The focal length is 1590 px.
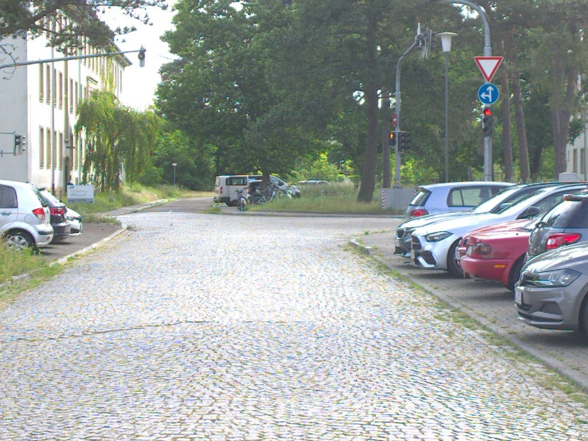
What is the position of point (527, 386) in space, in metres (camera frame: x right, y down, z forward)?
(1.83, 1.28, 12.43)

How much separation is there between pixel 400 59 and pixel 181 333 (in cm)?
5655

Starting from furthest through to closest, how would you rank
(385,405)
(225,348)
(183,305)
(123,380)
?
(183,305)
(225,348)
(123,380)
(385,405)

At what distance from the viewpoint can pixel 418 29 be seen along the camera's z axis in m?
70.1

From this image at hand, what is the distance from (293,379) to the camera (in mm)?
12122

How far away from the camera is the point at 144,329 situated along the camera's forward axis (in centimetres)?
1605

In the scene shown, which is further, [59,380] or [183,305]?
[183,305]

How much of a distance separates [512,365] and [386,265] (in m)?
15.2

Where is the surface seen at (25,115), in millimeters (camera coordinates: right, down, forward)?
(-13200, -5149, 78010)

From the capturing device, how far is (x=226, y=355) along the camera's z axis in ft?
44.5

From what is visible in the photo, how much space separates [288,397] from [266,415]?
95 centimetres

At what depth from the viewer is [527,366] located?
1400 centimetres

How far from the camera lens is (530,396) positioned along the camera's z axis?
11839mm

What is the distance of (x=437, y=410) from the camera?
10.6m

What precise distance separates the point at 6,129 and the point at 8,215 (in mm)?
40387

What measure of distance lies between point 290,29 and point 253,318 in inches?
2184

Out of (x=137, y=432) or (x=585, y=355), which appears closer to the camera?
(x=137, y=432)

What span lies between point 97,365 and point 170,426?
330cm

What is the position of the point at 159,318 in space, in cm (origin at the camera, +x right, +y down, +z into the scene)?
(-145, 106, 1717)

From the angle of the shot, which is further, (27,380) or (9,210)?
(9,210)

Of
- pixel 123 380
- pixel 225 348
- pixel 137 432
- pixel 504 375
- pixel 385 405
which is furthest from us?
pixel 225 348

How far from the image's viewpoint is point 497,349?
49.4 ft

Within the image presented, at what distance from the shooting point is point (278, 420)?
9.97m
